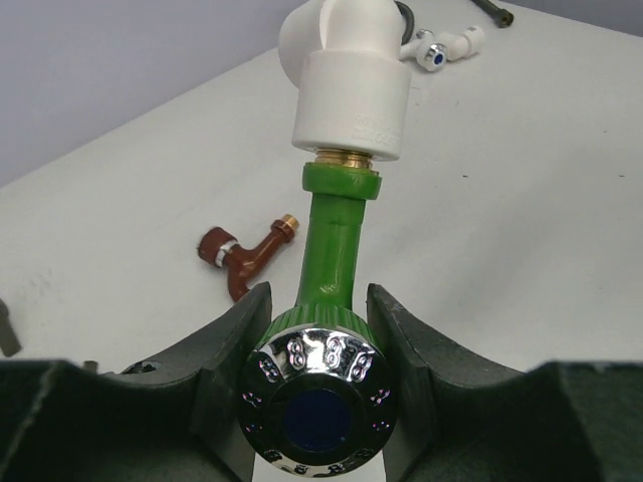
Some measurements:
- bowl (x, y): Not in frame.
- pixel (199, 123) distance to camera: 58.1 cm.
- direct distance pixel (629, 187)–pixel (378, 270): 27.3 cm.
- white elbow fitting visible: YES.
